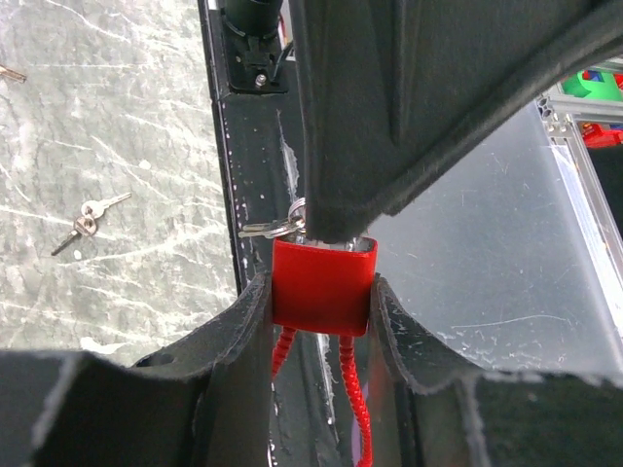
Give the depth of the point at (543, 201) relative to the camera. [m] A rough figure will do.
Around 0.59 m
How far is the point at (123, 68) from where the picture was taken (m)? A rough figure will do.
Around 0.46 m
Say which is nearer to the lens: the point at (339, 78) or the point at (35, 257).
The point at (339, 78)
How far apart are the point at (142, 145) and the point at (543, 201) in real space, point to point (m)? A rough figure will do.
Around 0.54 m
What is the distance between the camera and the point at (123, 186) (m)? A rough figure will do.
Around 0.42 m
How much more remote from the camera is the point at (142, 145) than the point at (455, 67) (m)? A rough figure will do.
Around 0.35 m
